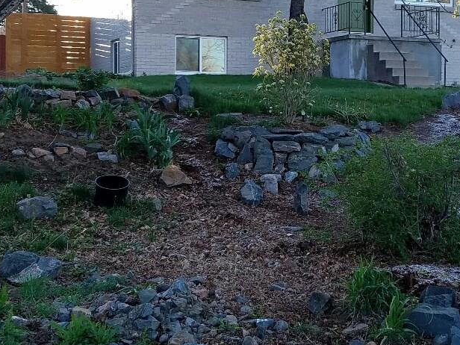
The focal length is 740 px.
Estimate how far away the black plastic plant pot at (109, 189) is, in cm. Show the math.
Edges: (94, 190), (128, 190)
Real size: about 33.0 cm
Size in the image = 128 - 94 = 34 px
Depth = focal length * real size / size in the image = 740 * 33.0 / 34 = 718.2 cm
